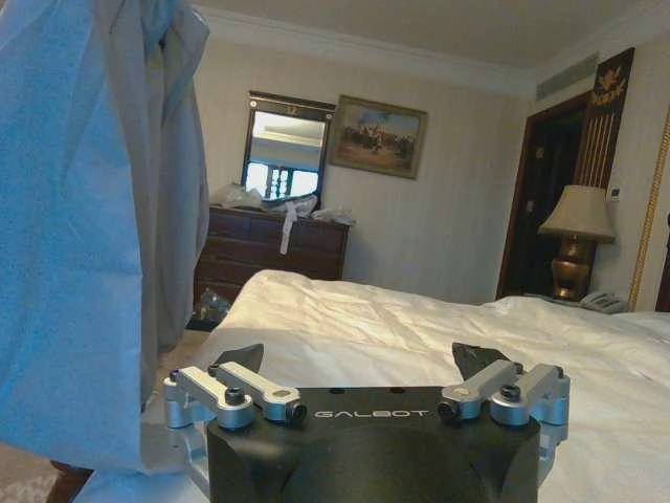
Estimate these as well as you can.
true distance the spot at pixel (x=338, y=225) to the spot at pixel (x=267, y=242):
0.58 m
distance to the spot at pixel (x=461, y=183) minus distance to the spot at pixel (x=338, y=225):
0.61 m
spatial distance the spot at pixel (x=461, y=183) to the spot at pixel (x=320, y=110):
1.46 m
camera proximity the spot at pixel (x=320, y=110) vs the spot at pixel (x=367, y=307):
the spot at pixel (x=367, y=307)
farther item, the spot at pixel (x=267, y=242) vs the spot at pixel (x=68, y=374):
the spot at pixel (x=267, y=242)
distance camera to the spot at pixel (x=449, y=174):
3.86 m
